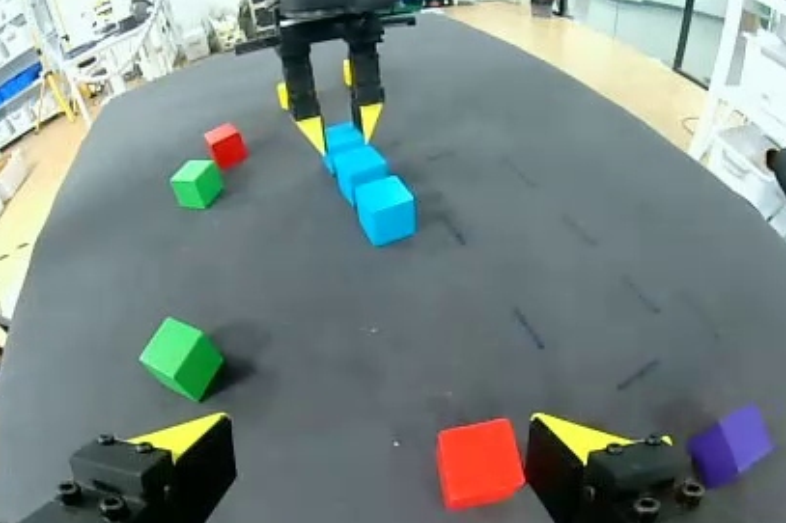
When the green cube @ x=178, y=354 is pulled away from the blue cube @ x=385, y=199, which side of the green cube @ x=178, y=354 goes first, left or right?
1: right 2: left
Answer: 2
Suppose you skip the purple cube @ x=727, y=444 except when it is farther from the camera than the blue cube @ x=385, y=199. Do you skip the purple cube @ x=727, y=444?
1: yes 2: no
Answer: 1
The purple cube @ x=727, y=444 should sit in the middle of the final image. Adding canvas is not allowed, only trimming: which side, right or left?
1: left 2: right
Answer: 1
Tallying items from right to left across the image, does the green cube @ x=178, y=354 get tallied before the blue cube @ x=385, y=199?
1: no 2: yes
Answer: 1
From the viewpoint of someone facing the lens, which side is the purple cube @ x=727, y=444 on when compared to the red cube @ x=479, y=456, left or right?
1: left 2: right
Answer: 1
